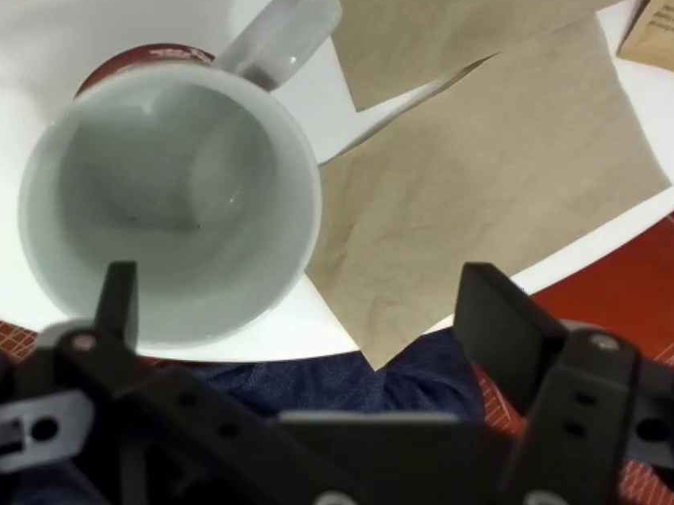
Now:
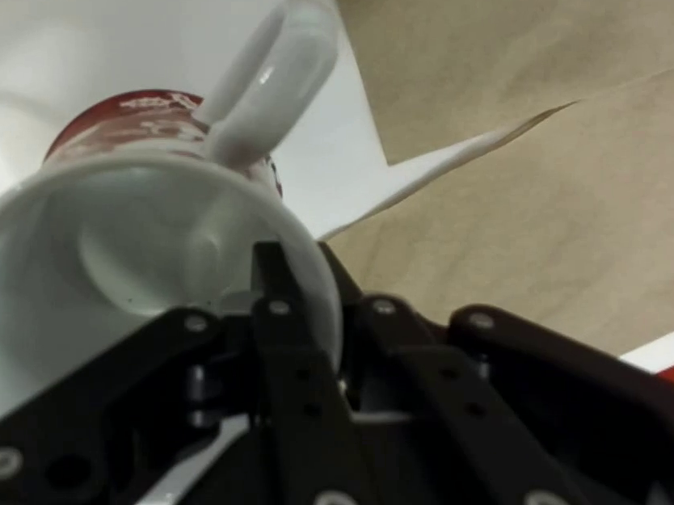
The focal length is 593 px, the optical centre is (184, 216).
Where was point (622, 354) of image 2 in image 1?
[549, 256]
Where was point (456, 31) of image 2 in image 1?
[404, 1]
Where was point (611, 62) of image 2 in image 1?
[523, 19]
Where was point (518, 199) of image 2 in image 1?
[460, 133]
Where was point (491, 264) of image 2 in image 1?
[442, 188]
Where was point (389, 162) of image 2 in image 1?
[358, 108]
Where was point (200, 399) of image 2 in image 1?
on the gripper
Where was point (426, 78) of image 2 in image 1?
[383, 39]
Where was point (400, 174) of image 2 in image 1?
[366, 119]
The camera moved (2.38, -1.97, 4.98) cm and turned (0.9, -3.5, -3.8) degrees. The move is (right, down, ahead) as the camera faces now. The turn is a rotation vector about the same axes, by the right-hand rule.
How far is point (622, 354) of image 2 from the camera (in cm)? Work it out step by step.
Match in image 1: (549, 256)
Lens distortion: small
Without the rotation = (549, 256) rotated by (-0.9, 3.5, 3.8) degrees = (598, 294)
Shift in y = 294 - 354 = -60 px
Pixels from centre = 294 - 216 = 78 px
Depth = (focal length · move down - pixels from centre · move ahead) / shift = (593 · (-1.97) - 78 · 4.98) / (-60) = (-1168.21 - 388.44) / (-60) = -1556.65 / (-60) = 25.9 cm
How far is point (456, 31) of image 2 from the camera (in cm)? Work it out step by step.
Match in image 1: (404, 1)
Lens distortion: small
Without the rotation = (404, 1) rotated by (-0.9, 3.5, 3.8) degrees = (459, 23)
Shift in y = 23 - 31 = -8 px, too small to triangulate
Depth by eye ≈ 20.2 cm
